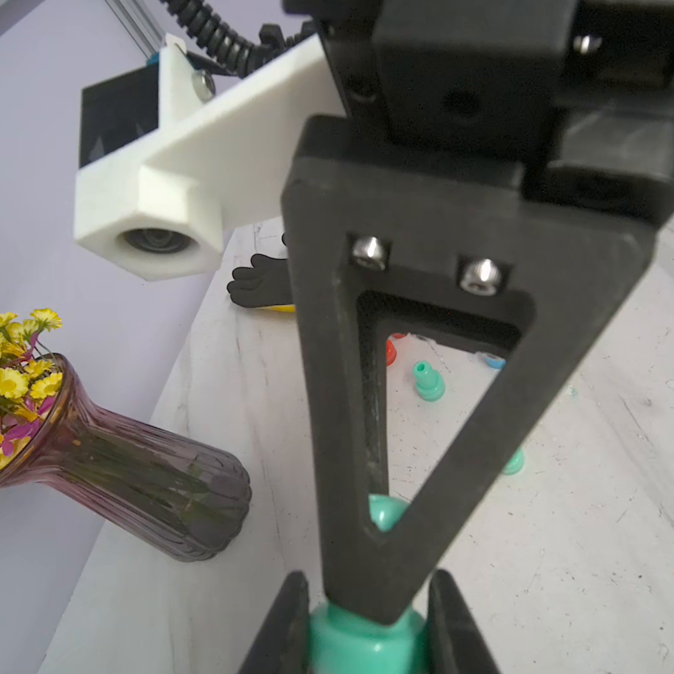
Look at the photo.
Prompt: How far are the gripper fingertips from the vase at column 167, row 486? Answer in a sentence.
Response: That's about 0.334m.

